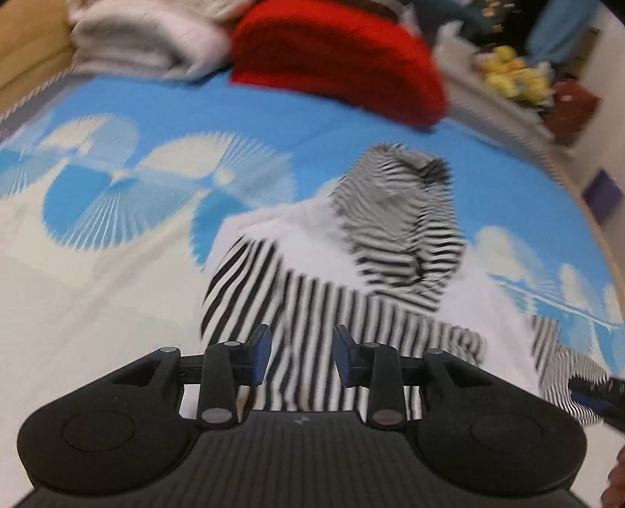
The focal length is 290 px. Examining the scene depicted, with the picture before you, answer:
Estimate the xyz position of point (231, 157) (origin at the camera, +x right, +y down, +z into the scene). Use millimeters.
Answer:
(-120, -171, 447)

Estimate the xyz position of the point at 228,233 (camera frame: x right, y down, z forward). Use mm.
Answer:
(-96, -35, 353)

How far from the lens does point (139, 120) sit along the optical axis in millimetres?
471

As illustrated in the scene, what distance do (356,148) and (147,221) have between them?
413mm

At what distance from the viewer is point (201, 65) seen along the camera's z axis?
55.0cm

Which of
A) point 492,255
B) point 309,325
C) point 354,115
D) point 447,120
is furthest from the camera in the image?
point 447,120

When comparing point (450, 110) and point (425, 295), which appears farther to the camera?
point (450, 110)

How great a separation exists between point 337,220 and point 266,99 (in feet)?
1.343

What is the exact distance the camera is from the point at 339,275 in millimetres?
356

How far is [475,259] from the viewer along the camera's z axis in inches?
17.24

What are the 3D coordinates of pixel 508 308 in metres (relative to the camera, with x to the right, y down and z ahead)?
(0.335, 0.077, 0.389)

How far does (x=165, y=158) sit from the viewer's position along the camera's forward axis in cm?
41.7

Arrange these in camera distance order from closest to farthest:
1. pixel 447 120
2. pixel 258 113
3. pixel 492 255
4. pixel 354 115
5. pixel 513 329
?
pixel 513 329 → pixel 492 255 → pixel 258 113 → pixel 354 115 → pixel 447 120

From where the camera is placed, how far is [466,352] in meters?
0.326

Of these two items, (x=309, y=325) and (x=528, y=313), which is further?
(x=528, y=313)

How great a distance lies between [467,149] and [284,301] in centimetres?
73.4

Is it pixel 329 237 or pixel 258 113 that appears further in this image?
pixel 258 113

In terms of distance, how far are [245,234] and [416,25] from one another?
0.808 metres

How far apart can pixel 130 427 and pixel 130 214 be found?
0.363 metres

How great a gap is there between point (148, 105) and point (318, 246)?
507 millimetres

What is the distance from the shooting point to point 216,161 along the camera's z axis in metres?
0.433

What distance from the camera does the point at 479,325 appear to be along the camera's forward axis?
35.6 centimetres

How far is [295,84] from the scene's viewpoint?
0.627 meters
